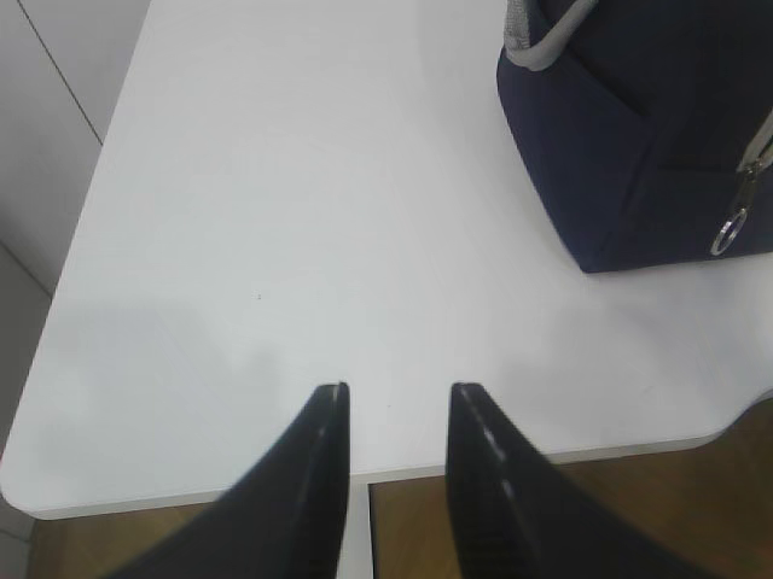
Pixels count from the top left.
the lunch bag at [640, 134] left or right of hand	Right.
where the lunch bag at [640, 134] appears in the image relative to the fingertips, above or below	Above.
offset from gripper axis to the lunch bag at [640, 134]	0.127 m right, 0.027 m up.
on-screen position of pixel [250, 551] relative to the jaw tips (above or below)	Below.
